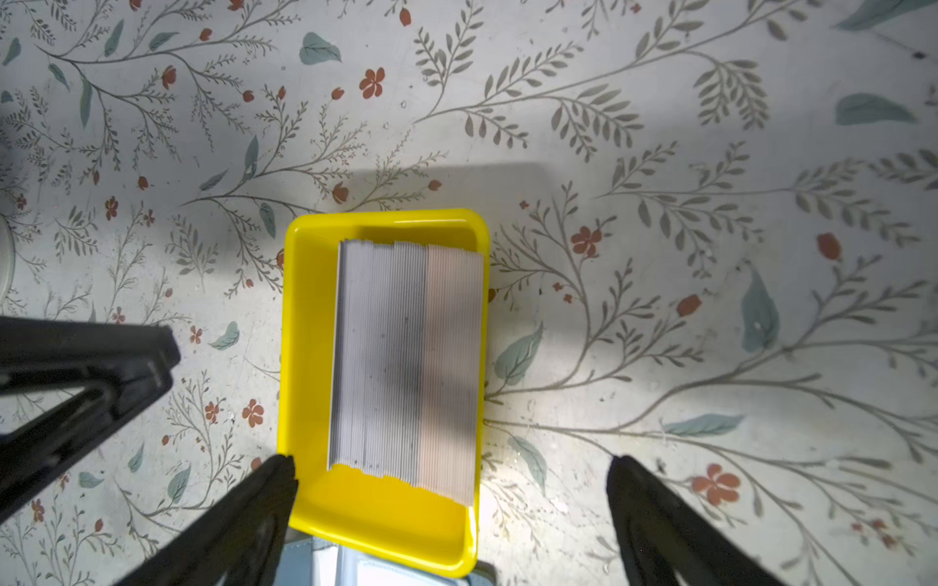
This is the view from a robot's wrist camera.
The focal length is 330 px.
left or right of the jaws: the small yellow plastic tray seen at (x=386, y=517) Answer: Left, that's it.
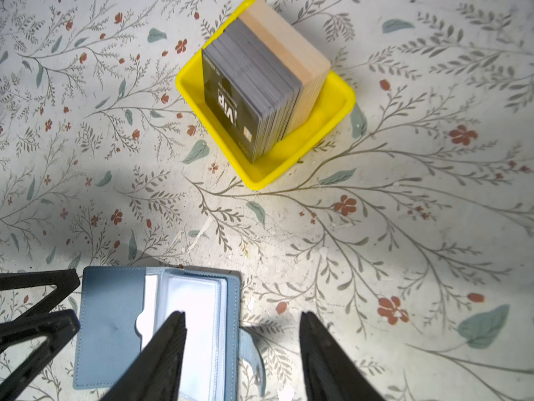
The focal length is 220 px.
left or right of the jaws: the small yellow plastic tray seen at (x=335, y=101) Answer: Right, that's it.
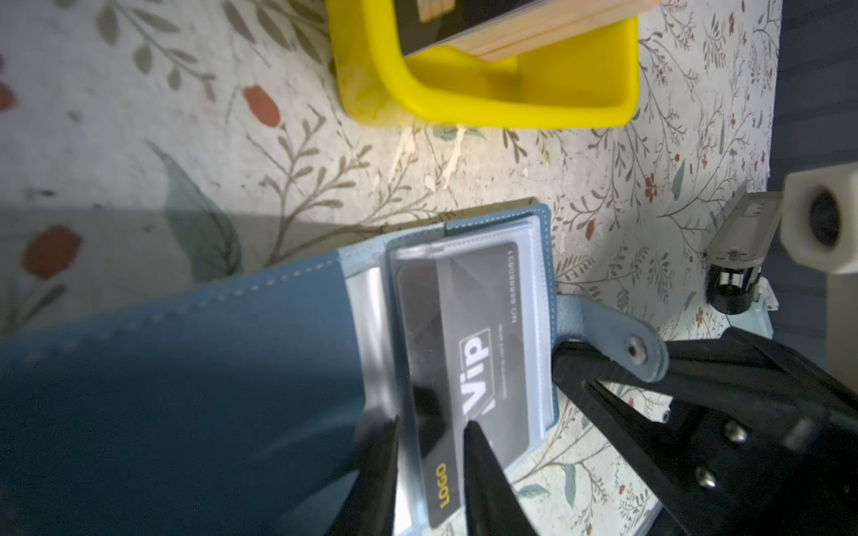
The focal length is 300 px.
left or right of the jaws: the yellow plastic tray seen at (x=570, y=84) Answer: Right, that's it.
